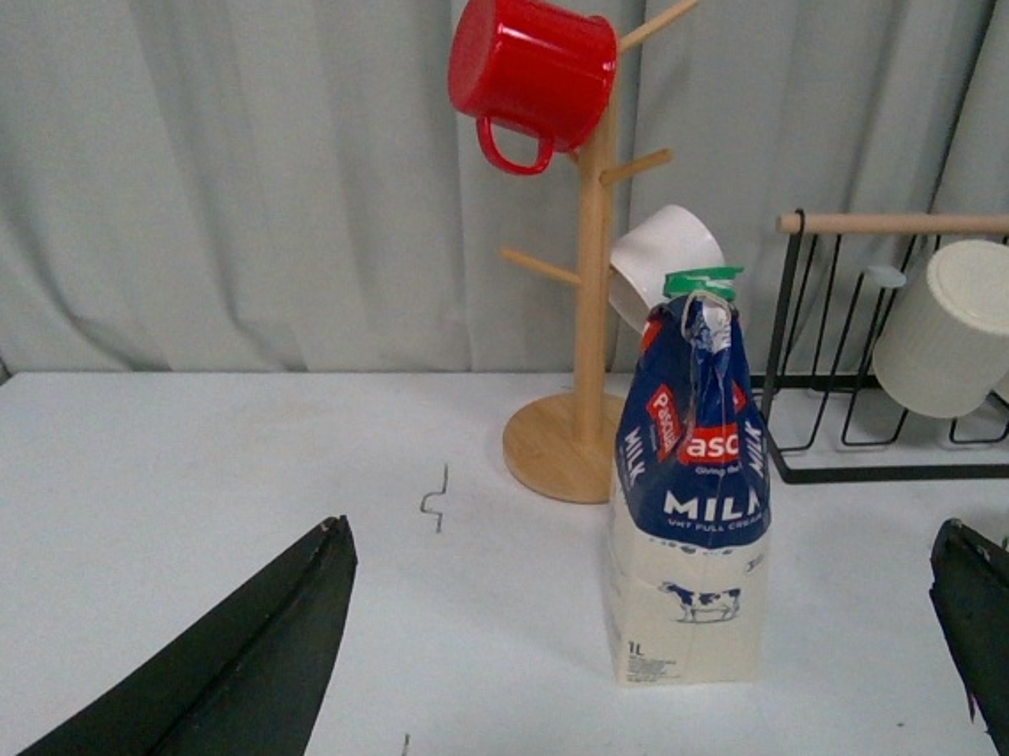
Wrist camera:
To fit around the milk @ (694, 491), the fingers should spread 7 centimetres.
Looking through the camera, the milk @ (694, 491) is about 30 centimetres away.
